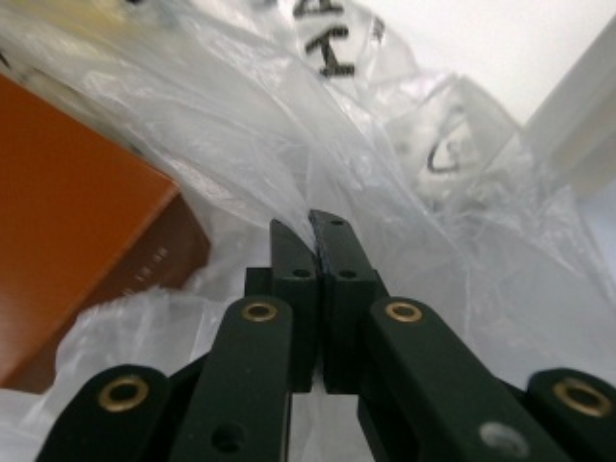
Of the two, the carton @ x=8, y=193 and pixel x=507, y=278, which is closest to the camera? Answer in a sentence. -> The carton @ x=8, y=193 is in front.
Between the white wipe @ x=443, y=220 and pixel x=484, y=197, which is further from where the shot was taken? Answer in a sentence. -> I'd need a view that shows the white wipe, and this one doesn't.
